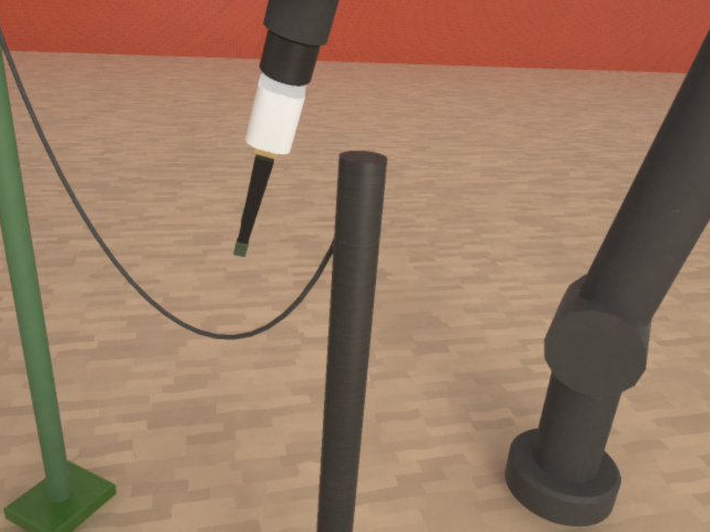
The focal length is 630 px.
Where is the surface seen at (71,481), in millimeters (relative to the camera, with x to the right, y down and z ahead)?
(-251, 191, 552)

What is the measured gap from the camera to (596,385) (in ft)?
1.677

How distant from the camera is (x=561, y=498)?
555 mm

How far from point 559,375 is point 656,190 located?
0.166 m

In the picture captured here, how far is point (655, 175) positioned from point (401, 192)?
3.204 feet

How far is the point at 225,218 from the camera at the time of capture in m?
1.197

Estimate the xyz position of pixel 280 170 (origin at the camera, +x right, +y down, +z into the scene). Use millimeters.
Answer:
(-181, -232, 1514)

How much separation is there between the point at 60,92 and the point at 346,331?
7.317 feet

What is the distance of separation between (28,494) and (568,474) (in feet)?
1.553

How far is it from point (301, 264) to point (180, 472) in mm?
491

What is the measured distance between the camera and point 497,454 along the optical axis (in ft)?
2.125

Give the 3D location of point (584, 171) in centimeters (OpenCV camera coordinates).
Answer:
(61.3, -25.4, 169.3)

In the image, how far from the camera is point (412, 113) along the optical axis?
89.05 inches

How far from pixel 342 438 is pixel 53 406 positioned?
0.897 ft

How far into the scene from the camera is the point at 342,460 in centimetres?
35.8

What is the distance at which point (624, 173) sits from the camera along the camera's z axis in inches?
66.93

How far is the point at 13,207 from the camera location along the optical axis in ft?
1.380

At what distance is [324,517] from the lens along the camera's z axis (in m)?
0.379
